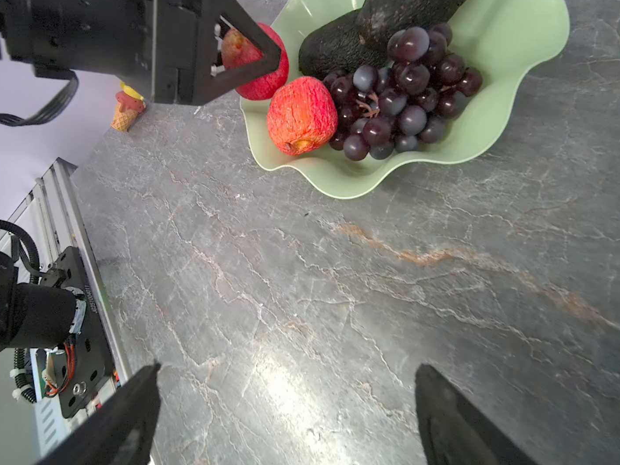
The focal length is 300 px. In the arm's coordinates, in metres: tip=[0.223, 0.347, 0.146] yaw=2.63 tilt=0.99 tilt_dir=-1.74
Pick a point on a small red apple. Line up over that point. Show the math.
Small red apple: pixel (238, 50)
Going straight down, the gripper lands at: (370, 370)
Error right in the picture: about -0.046 m
Error up in the picture: about 0.197 m
Picture right, in the arm's axes = (cos(yaw), sin(yaw)) = (cos(2.63), sin(2.63)) = (-0.872, 0.490)
Picture up, in the arm's axes = (-sin(yaw), cos(yaw)) = (-0.490, -0.872)
Move = error right * picture right + error up * picture up = -0.046 * (-0.872, 0.490) + 0.197 * (-0.490, -0.872) = (-0.056, -0.194) m
Target = tip + move = (0.223, 0.347) + (-0.056, -0.194) = (0.167, 0.153) m
Distance to move = sqrt((-0.056)^2 + (-0.194)^2) = 0.202 m
Lined up before the move (within 0.02 m)? 0.202 >= 0.02, so no
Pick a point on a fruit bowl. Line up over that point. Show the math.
Fruit bowl: pixel (510, 24)
Going straight down, the gripper lands at: (370, 370)
Error right in the picture: about 0.128 m
Error up in the picture: about 0.196 m
Picture right, in the arm's axes = (cos(yaw), sin(yaw)) = (cos(2.63), sin(2.63)) = (-0.872, 0.490)
Picture up, in the arm's axes = (-sin(yaw), cos(yaw)) = (-0.490, -0.872)
Move = error right * picture right + error up * picture up = 0.128 * (-0.872, 0.490) + 0.196 * (-0.490, -0.872) = (-0.208, -0.108) m
Target = tip + move = (0.223, 0.347) + (-0.208, -0.108) = (0.015, 0.239) m
Distance to move = sqrt((-0.208)^2 + (-0.108)^2) = 0.234 m
Lined up before the move (within 0.02 m)? 0.234 >= 0.02, so no
